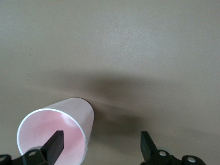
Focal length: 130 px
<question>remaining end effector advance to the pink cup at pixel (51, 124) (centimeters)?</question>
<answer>3.0 centimeters along the approach axis.</answer>
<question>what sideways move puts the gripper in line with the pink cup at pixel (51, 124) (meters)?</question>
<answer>Approximately 0.078 meters left.</answer>
